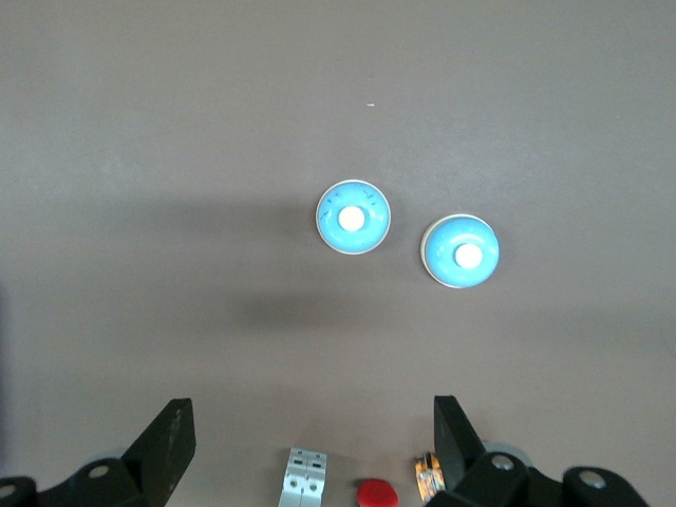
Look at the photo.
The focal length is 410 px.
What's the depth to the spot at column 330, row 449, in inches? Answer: about 15.5in
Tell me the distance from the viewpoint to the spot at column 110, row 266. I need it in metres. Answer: about 0.384m
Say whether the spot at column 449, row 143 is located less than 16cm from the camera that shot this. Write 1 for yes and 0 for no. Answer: 0
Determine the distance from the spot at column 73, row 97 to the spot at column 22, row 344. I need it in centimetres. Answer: about 24.6cm
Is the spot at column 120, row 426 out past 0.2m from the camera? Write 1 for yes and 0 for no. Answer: 1
